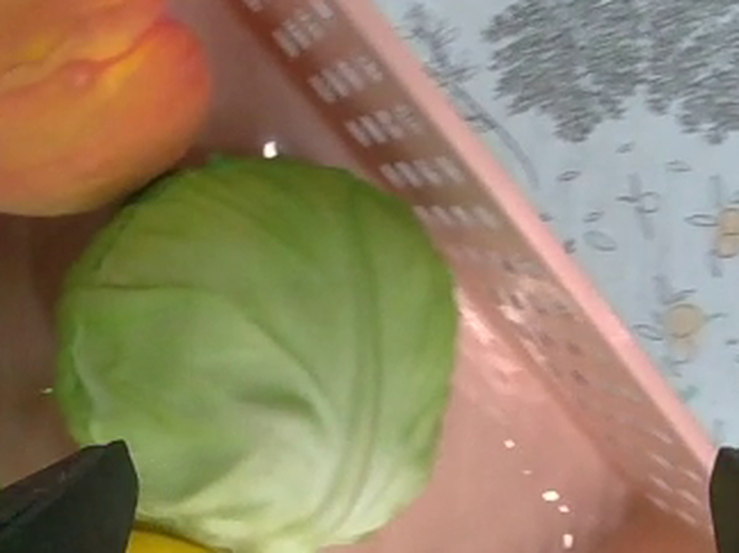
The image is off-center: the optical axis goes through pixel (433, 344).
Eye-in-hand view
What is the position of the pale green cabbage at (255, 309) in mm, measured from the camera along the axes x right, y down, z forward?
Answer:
(-37, -7, 204)
